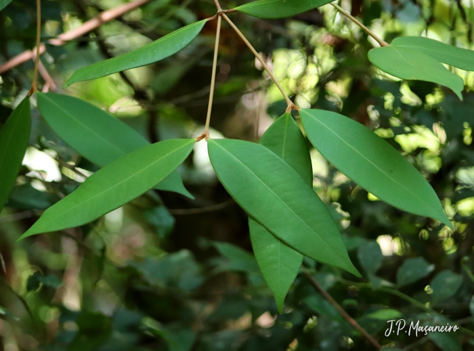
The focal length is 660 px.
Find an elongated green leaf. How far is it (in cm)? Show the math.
Position in the image: (263, 240)
Edge pixels: (279, 312), (289, 114)
Span in the image = sqrt((289 - 279)^2 + (312 - 114)^2) = 198 px
Physical span ≈ 8.2 cm
Depth = focal length * physical span / span in the image = 660 * 8.2 / 198 = 27.3 cm
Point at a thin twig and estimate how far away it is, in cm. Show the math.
Position in the image: (213, 77)
Edge pixels: (206, 136), (216, 0)
Span in the image = sqrt((216 - 206)^2 + (136 - 0)^2) = 136 px
Physical span ≈ 5.9 cm
Depth = focal length * physical span / span in the image = 660 * 5.9 / 136 = 28.6 cm
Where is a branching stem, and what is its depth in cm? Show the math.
Position in the image: (262, 62)
Edge pixels: (224, 13), (295, 109)
Span in the image = sqrt((295 - 224)^2 + (109 - 13)^2) = 119 px
Physical span ≈ 5.2 cm
Depth = focal length * physical span / span in the image = 660 * 5.2 / 119 = 28.8 cm
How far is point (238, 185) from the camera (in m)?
0.268
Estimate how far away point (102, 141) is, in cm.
32.2
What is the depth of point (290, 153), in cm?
28.4
